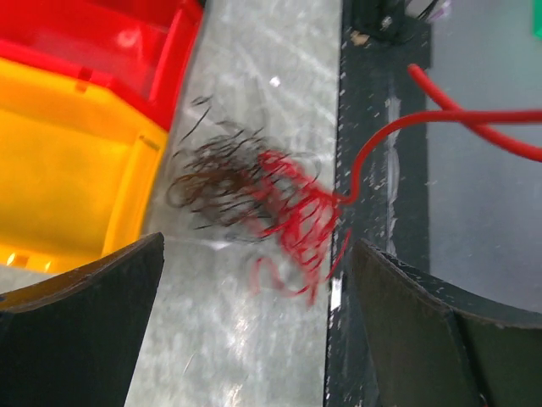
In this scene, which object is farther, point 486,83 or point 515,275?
point 486,83

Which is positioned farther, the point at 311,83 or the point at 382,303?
the point at 311,83

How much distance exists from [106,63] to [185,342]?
0.26 m

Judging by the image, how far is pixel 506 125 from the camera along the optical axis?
433 mm

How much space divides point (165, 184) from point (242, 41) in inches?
6.67

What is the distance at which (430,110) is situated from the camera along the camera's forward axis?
1.303 feet

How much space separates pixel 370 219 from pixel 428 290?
272 mm

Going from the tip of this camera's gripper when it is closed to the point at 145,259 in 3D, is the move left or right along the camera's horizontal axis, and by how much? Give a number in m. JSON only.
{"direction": "left", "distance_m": 0.042}

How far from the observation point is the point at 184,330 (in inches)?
11.17

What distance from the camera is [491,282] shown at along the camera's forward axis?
0.39 metres

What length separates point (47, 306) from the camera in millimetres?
73

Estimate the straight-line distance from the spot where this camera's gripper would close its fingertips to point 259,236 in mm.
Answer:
167

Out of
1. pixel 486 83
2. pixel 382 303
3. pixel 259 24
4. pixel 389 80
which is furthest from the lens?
pixel 486 83

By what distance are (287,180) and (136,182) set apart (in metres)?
0.14

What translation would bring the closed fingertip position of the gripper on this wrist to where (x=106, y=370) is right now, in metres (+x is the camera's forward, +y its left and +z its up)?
(-0.051, 0.043, -0.032)

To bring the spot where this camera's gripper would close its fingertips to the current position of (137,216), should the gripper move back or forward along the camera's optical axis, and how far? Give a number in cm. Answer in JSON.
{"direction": "forward", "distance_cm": 10.6}

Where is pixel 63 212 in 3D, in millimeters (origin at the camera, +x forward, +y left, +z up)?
(268, 168, -6)

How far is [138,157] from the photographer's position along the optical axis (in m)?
0.25

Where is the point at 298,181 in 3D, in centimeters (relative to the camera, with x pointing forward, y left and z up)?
(33.6, -2.9, 2.5)

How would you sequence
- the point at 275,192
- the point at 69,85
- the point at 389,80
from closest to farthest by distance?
the point at 69,85 < the point at 275,192 < the point at 389,80

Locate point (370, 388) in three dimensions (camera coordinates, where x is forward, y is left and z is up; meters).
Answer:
(0.323, -0.099, -0.180)

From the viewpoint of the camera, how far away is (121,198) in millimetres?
243

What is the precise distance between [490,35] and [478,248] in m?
0.30

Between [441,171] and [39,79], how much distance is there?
15.51 inches

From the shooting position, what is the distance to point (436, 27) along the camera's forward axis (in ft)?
1.38

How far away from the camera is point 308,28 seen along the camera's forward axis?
36.7cm
